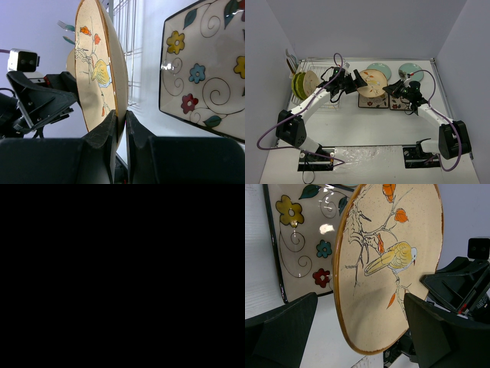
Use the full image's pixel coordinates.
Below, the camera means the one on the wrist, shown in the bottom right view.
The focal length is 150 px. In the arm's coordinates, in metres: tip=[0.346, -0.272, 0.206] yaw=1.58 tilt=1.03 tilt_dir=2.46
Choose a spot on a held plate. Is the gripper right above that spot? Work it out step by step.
Held plate: pixel (373, 287)
Spot straight below the gripper: (360, 295)
Gap right in the image ≈ 0.012 m
Gap up in the image ≈ 0.007 m
Image right, in the arm's axes = (cos(yaw), sin(yaw)) = (cos(1.58), sin(1.58)) = (-0.009, 1.000)
Image up, in the arm's axes = (-sin(yaw), cos(yaw)) = (-1.000, -0.009)
Move = gap right · image right + gap up · image up = 0.012 · (-0.009, 1.000) + 0.007 · (-1.000, -0.009) = (-0.007, 0.012) m
Goal = tip + move = (0.346, -0.272) + (-0.007, 0.012) = (0.339, -0.260) m
Length of the move = √((-0.007)² + 0.012²) = 0.014 m
Lined up (within 0.02 m)? 0.014 < 0.02, so yes
